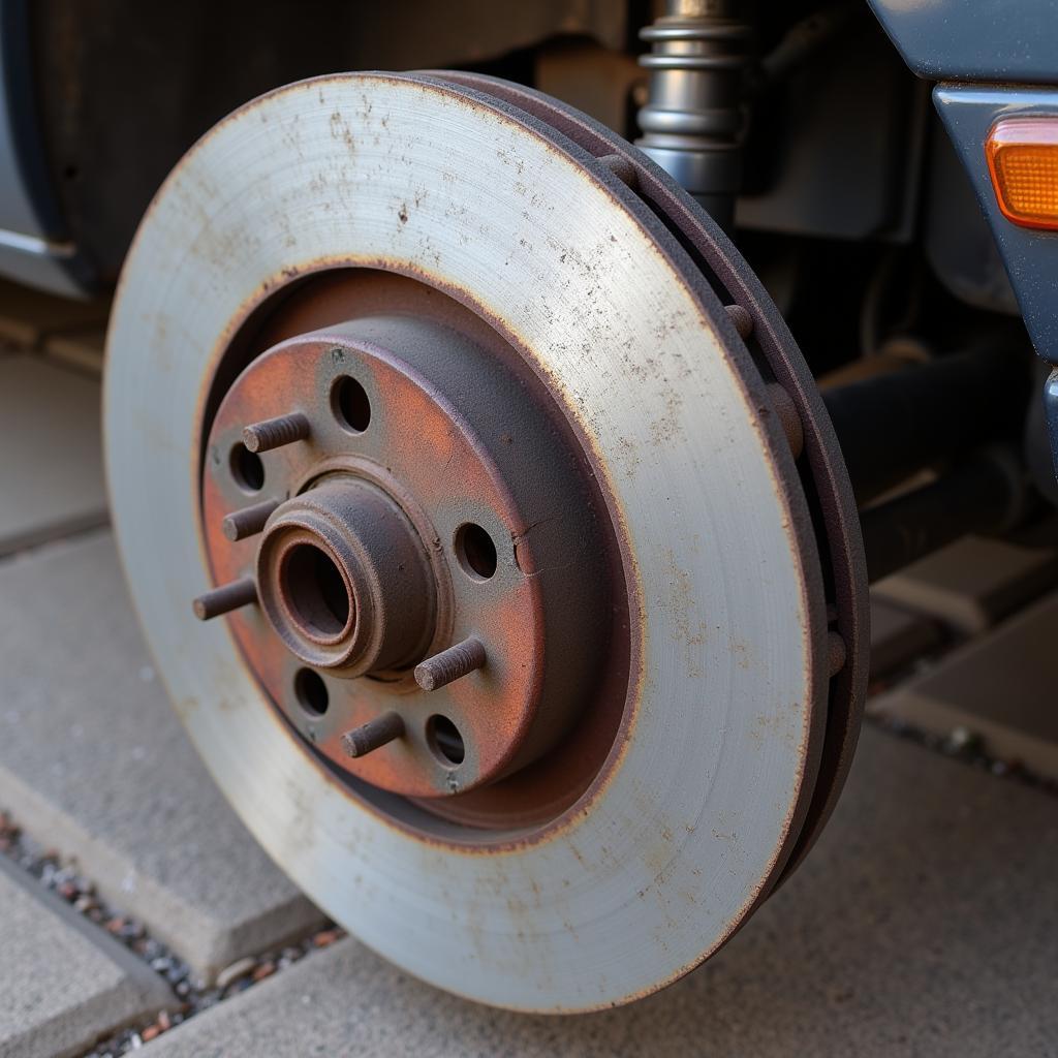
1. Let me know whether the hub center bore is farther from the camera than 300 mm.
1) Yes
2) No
1) Yes
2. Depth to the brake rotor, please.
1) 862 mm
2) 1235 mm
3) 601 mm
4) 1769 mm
3) 601 mm
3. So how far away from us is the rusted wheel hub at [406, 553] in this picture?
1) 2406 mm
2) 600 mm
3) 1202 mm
2) 600 mm
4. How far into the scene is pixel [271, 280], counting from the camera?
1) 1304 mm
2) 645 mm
2) 645 mm
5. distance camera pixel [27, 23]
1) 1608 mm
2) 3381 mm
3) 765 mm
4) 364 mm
3) 765 mm
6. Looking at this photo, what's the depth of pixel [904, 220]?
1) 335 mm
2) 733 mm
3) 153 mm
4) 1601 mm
2) 733 mm
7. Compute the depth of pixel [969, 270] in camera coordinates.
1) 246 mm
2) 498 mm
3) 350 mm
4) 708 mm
4) 708 mm
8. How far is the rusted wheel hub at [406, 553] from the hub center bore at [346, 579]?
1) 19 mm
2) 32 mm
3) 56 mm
1) 19 mm
